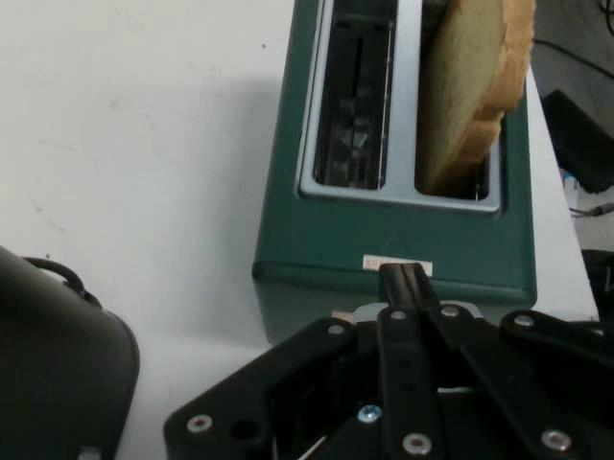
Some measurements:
At what distance from the camera does the point at column 474, row 298 appear, in inches?
9.9 in
At what distance from the camera does the point at column 48, row 290 appear, in inches?
10.6 in
At what distance from the camera does the point at column 571, row 171 appear, in inches?
43.4 in
At what distance from the camera does the point at column 461, row 112 appear, in inches?
11.2 in
At what distance from the camera does the point at column 5, row 136 appear, in inches?
18.7 in
